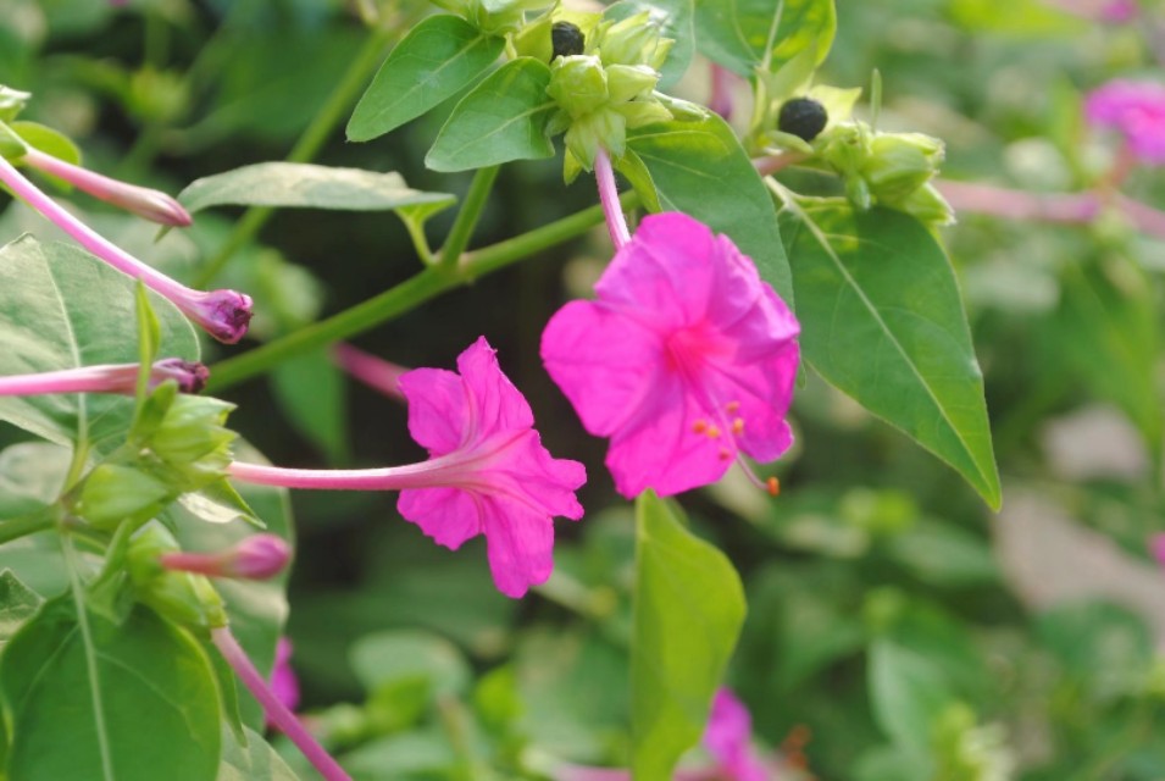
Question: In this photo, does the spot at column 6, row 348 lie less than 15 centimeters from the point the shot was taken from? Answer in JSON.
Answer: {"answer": false}

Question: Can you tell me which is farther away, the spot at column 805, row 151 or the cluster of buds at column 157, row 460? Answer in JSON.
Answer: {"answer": "spot at column 805, row 151"}

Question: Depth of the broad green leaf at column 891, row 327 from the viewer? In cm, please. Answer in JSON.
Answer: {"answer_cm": 27.9}

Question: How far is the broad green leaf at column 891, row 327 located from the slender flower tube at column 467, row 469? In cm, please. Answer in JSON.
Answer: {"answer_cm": 5.5}

